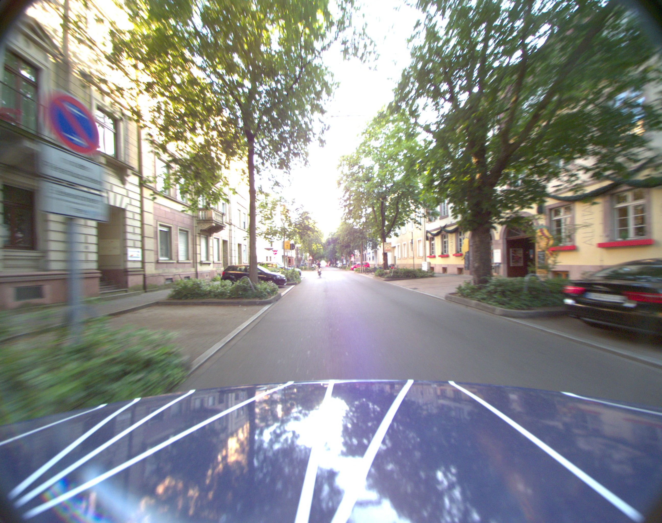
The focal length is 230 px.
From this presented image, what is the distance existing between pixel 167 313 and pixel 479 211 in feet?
35.7

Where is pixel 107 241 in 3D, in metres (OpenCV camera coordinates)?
(-9.44, -0.93, 9.76)

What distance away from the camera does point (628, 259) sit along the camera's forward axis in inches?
337

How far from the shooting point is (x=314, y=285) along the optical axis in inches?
661

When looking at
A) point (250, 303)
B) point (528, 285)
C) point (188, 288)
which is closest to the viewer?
point (528, 285)

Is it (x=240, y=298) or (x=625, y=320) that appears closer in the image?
(x=625, y=320)

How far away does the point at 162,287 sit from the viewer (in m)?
12.1

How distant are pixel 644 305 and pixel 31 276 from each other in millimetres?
14090

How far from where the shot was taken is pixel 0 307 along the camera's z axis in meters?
6.06

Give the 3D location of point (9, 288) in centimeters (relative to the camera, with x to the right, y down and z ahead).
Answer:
(-865, 65, 622)

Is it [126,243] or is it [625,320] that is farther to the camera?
[126,243]

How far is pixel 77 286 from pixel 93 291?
2.06 ft

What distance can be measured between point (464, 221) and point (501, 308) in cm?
294

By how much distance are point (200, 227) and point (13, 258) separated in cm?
931

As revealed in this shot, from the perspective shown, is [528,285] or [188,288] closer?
[528,285]

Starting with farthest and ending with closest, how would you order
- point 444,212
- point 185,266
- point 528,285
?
point 444,212 → point 185,266 → point 528,285

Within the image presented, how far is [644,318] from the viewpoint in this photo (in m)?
3.61

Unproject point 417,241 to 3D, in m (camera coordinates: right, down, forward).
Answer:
(10.11, -2.63, 27.48)

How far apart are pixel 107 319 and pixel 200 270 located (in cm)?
969

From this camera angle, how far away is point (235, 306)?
28.0ft

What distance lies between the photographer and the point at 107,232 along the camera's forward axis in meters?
9.76

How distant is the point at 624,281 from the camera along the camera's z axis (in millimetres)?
4170

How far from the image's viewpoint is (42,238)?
7122 mm
